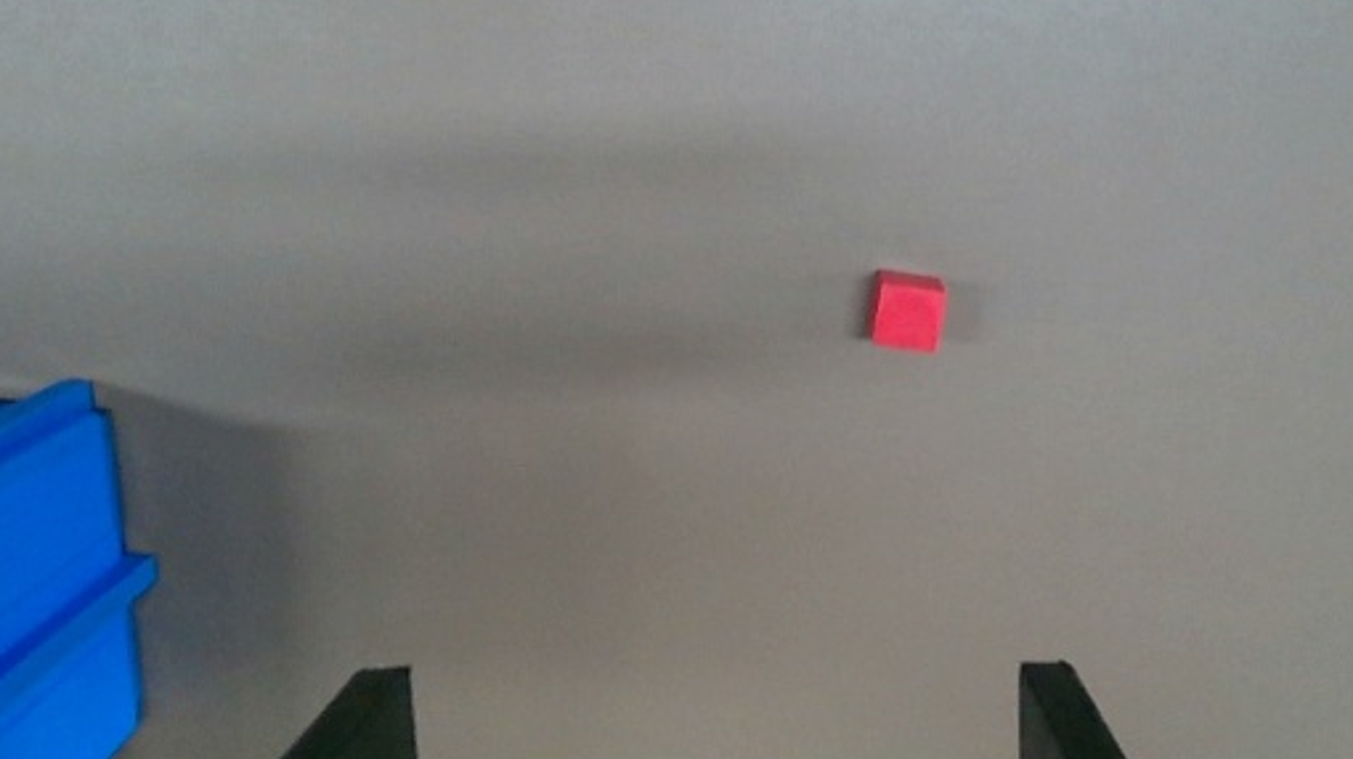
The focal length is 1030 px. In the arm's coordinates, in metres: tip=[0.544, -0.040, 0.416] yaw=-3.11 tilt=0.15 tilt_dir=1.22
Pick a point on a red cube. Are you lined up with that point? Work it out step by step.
Red cube: pixel (905, 317)
Going straight down, the gripper lands at: (801, 219)
Error right in the picture: about 0.057 m
Error up in the picture: about -0.049 m
Picture right, in the arm's axes = (cos(yaw), sin(yaw)) = (cos(-3.11), sin(-3.11)) = (-1.000, -0.032)
Picture up, in the arm's axes = (-sin(yaw), cos(yaw)) = (0.032, -1.000)
Move = error right * picture right + error up * picture up = 0.057 * (-1.000, -0.032) + (-0.049) * (0.032, -1.000) = (-0.059, 0.047) m
Goal = tip + move = (0.544, -0.040) + (-0.059, 0.047) = (0.485, 0.007) m
Length of the move = sqrt((-0.059)^2 + 0.047^2) = 0.075 m
Lined up (within 0.02 m)? 0.075 >= 0.02, so no
